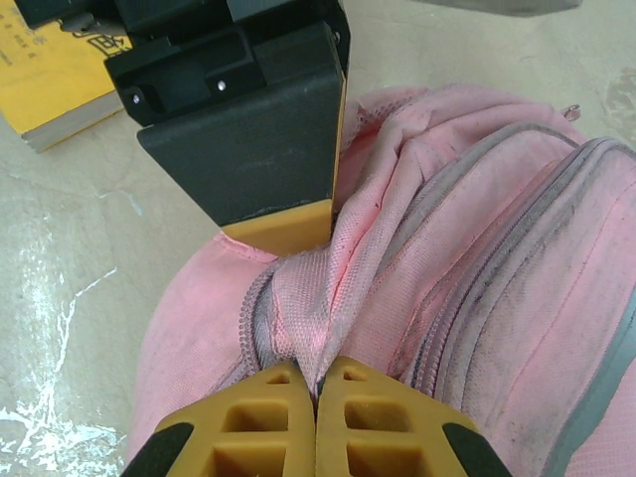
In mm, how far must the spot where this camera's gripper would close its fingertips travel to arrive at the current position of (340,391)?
21

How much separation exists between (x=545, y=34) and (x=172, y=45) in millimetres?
366

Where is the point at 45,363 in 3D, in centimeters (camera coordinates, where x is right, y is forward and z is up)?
(-13.2, 19.0, -6.2)

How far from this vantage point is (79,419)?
0.185m

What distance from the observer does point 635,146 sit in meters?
0.313

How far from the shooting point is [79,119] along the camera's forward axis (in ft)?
0.735

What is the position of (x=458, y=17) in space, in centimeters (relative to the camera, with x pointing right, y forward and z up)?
(11.9, 32.3, 18.2)

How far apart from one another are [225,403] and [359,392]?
0.080ft

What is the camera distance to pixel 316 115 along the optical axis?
0.093m

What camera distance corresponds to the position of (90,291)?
0.668 feet

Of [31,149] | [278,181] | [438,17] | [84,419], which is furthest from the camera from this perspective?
[438,17]

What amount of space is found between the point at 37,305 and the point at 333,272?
0.180m

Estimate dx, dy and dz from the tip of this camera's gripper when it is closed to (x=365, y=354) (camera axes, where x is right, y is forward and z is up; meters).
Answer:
(0.013, 0.013, 0.002)

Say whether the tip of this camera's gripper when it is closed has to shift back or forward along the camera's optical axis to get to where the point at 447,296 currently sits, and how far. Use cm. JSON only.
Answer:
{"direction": "forward", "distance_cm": 2.8}

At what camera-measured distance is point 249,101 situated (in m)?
0.092

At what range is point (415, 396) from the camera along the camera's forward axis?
0.072 m

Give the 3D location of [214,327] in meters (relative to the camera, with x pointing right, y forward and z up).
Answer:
(-0.035, 0.135, -0.031)

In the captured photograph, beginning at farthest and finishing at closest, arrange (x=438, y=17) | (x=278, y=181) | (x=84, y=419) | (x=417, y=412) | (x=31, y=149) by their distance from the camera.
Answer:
(x=438, y=17) > (x=31, y=149) > (x=84, y=419) > (x=278, y=181) > (x=417, y=412)

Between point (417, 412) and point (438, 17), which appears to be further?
point (438, 17)

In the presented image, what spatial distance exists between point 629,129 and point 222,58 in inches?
14.37

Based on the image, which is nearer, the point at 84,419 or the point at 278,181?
the point at 278,181

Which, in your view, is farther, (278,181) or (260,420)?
(278,181)

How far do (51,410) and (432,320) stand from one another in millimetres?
183

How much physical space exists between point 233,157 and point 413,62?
0.801 feet

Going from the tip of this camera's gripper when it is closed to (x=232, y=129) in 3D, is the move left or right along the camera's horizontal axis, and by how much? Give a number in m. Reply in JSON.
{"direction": "left", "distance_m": 0.021}

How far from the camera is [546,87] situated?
1.035 feet

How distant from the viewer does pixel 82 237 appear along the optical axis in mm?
212
